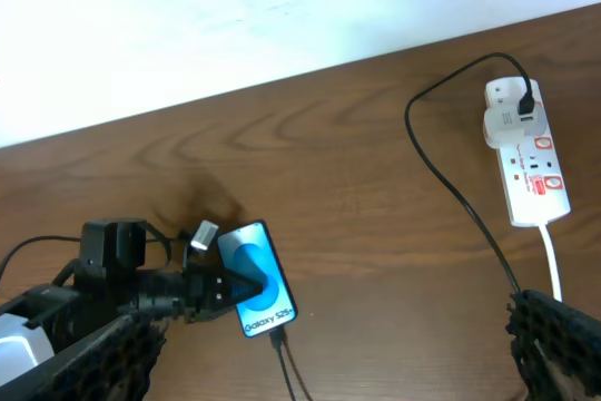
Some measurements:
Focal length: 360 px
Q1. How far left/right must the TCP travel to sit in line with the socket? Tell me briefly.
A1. Roughly 26.0 cm right for the socket.

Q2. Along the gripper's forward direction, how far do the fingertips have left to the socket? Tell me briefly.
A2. About 35.2 cm.

